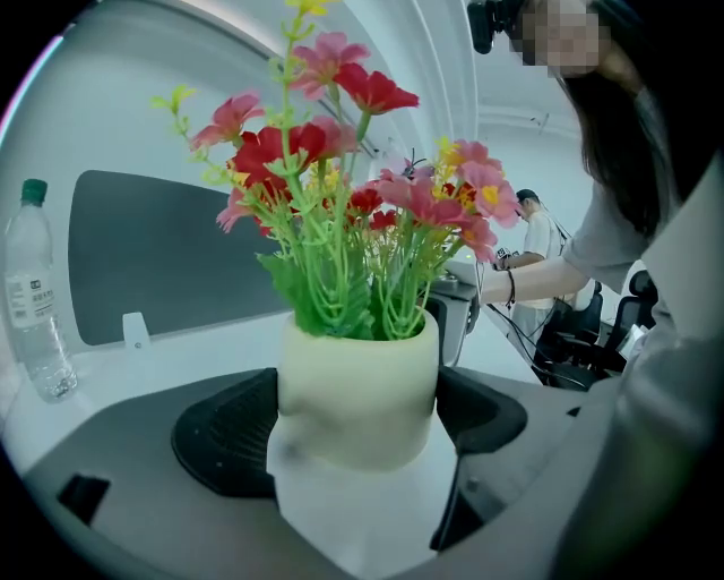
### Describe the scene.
A gripper with dark pads is around a cream pot of red, pink and yellow flowers. A clear plastic bottle stands on the white surface to the left, near a dark grey panel. On the right, a person with long dark hair is close to the camera, with another person and black office chairs in the background.

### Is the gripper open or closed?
The gripper is partly open, with its jaws on either side of the flower pot.

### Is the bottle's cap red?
No, it's green.

### what depth is the clamped cream pot at [356, 384] at
About 6.7 cm.

